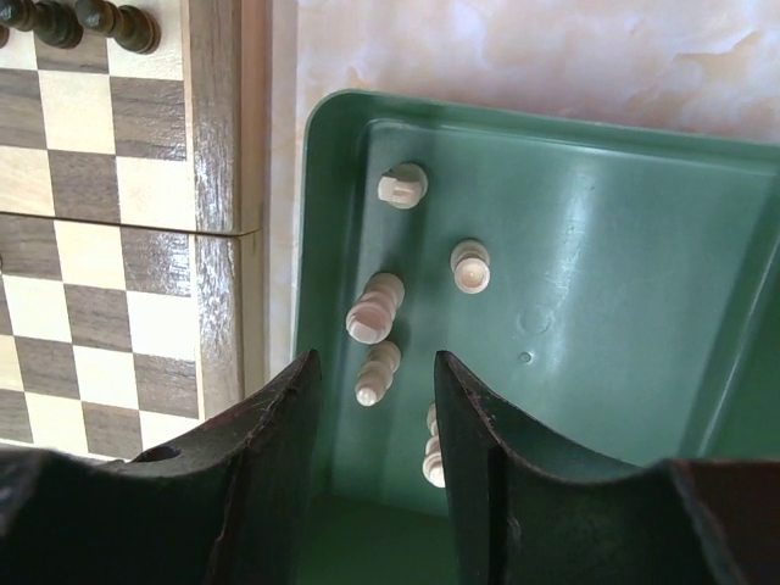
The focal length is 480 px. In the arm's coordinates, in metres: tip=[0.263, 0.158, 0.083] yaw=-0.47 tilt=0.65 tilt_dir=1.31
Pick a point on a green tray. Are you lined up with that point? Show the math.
Green tray: pixel (629, 240)
Where the gripper would land if lowered straight down: (388, 338)
Gap right in the picture ≈ 0.093 m
Gap up in the picture ≈ 0.031 m
Picture right, in the arm's axes = (cos(yaw), sin(yaw)) = (cos(-0.47), sin(-0.47)) = (0.892, -0.453)
Picture up, in the arm's axes = (-sin(yaw), cos(yaw)) = (0.453, 0.892)
Move = gap right × picture right + gap up × picture up = 0.093 × (0.892, -0.453) + 0.031 × (0.453, 0.892) = (0.097, -0.014) m
New position = tip + move = (0.263, 0.158) + (0.097, -0.014) = (0.360, 0.144) m
Distance to move = √(0.097² + (-0.014)²) = 0.098 m
Lined up (within 0.02 m)? 0.098 ≥ 0.02, so no
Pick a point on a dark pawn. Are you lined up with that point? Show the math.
Dark pawn: pixel (128, 24)
Where the gripper would land if lowered straight down: (388, 338)
Gap right in the picture ≈ -0.092 m
Gap up in the picture ≈ 0.107 m
Picture right, in the arm's axes = (cos(yaw), sin(yaw)) = (cos(-0.47), sin(-0.47)) = (0.892, -0.453)
Picture up, in the arm's axes = (-sin(yaw), cos(yaw)) = (0.453, 0.892)
Move = gap right × picture right + gap up × picture up = -0.092 × (0.892, -0.453) + 0.107 × (0.453, 0.892) = (-0.034, 0.137) m
New position = tip + move = (0.263, 0.158) + (-0.034, 0.137) = (0.229, 0.295) m
Distance to move = √((-0.034)² + 0.137²) = 0.141 m
Lined up (within 0.02 m)? 0.141 ≥ 0.02, so no
